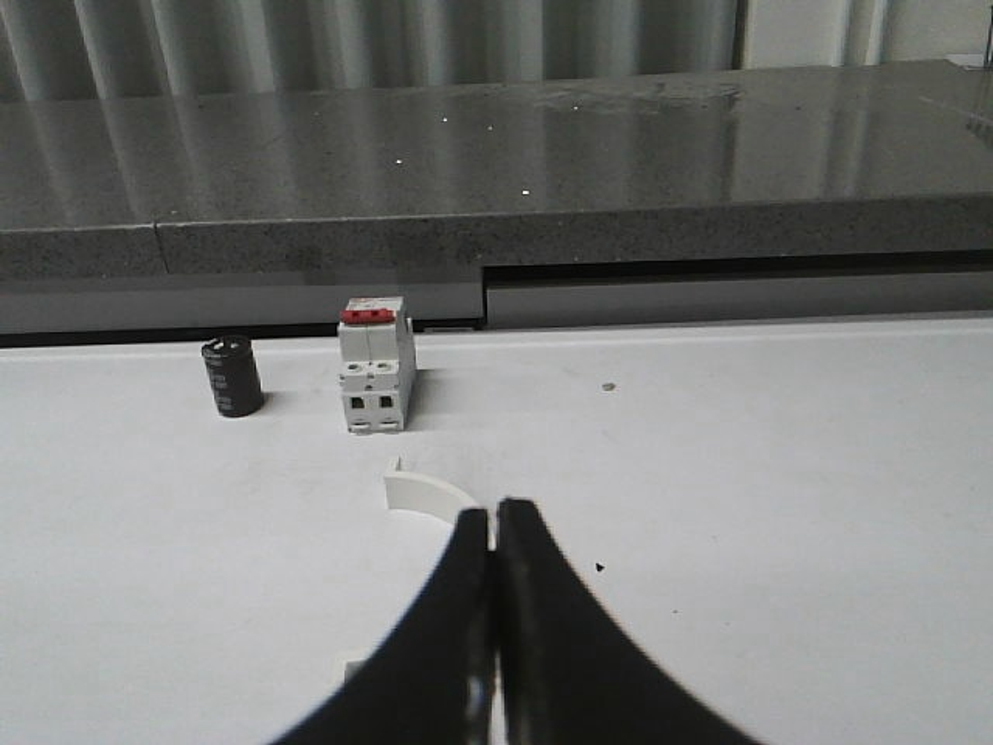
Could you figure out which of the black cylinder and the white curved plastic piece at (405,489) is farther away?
The black cylinder.

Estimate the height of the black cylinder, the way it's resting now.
50 millimeters.

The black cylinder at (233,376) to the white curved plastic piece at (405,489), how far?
155 millimeters.

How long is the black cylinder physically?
53 millimeters.

